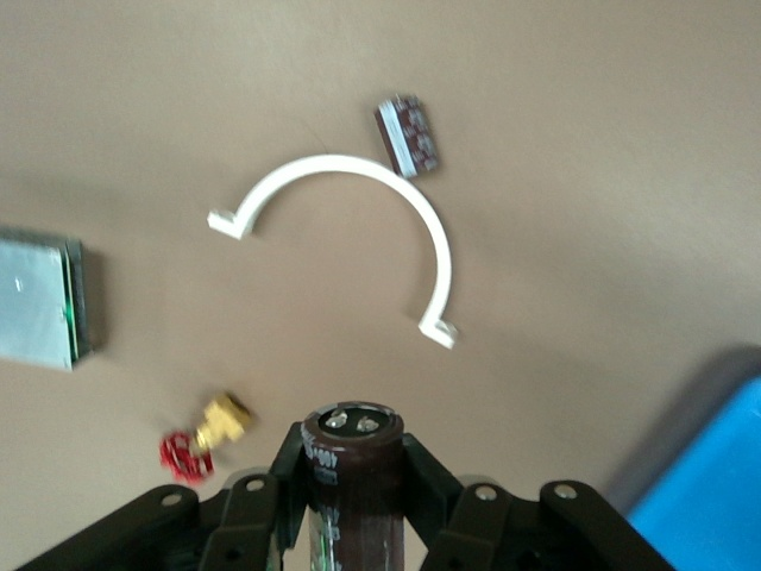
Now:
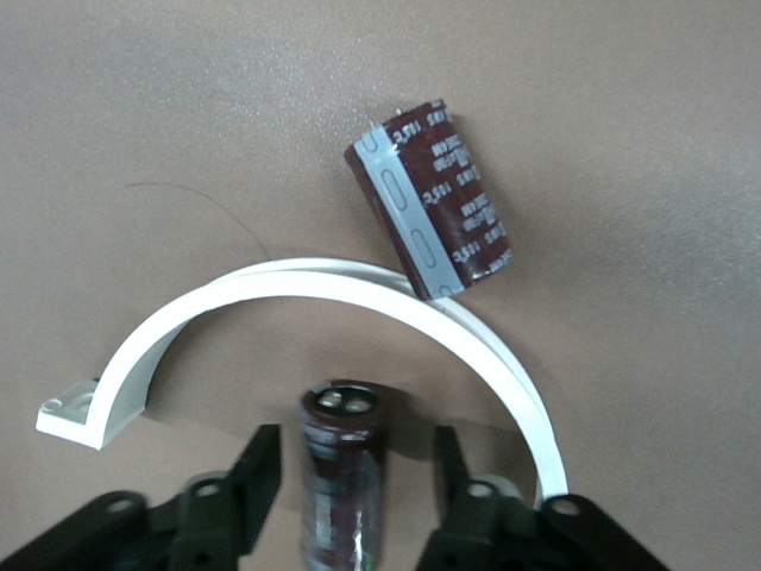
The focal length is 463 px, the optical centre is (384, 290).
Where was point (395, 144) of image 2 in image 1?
[396, 110]
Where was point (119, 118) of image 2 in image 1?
[266, 81]
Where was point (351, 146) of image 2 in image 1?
[377, 108]
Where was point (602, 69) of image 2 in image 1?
[483, 91]
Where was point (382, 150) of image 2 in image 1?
[390, 112]
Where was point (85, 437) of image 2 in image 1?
[232, 232]
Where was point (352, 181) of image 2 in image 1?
[373, 125]
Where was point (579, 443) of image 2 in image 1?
[462, 260]
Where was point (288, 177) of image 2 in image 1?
[344, 120]
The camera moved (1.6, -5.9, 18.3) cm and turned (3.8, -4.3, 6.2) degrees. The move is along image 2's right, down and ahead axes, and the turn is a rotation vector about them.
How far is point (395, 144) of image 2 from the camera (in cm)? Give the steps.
In image 1: (396, 110)
Lens distortion: small
Without the rotation = (396, 110) rotated by (-3.8, 4.3, -6.2) degrees = (413, 142)
Shift in x = 413 - 395 = 18 px
Pixels from centre = 413 - 384 = 29 px
Depth = (focal length * move right - pixels from centre * move ahead) / shift = (463 * 1.6 - 29 * 18.3) / 18 = (740.8 - 530.7) / 18 = 210.1 / 18 = 11.7 cm
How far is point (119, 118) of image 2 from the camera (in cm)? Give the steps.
In image 1: (266, 81)
Lens distortion: small
Without the rotation = (266, 81) rotated by (-3.8, 4.3, -6.2) degrees = (286, 132)
Shift in x = 286 - 119 = 167 px
Pixels from centre = 286 - 384 = -98 px
Depth = (focal length * move right - pixels from centre * move ahead) / shift = (463 * 1.6 - (-98) * 18.3) / 167 = (740.8 - (-1793.4)) / 167 = 2534.2 / 167 = 15.2 cm
